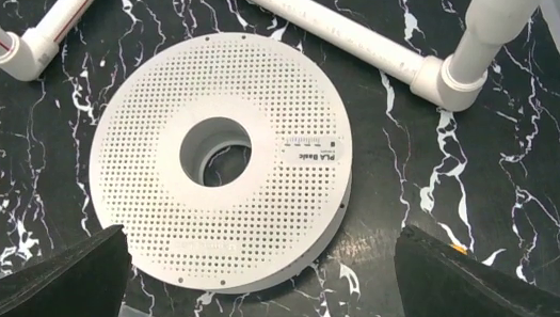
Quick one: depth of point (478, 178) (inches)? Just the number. 14.8
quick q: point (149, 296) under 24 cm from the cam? No.
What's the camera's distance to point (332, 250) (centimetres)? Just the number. 37.2
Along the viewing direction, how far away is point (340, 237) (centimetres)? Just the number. 37.5
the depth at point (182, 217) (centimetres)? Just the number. 33.0
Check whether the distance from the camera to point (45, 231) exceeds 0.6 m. No.
